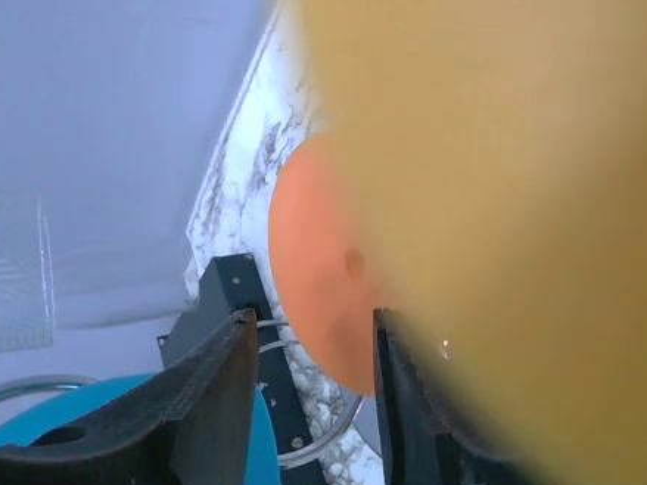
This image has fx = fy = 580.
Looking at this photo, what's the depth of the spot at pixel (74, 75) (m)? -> approximately 0.54 metres
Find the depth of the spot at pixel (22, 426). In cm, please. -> approximately 19 centimetres
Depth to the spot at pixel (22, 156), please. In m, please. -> approximately 0.61 metres
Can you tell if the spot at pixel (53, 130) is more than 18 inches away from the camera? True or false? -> true
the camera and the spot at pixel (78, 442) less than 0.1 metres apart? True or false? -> true
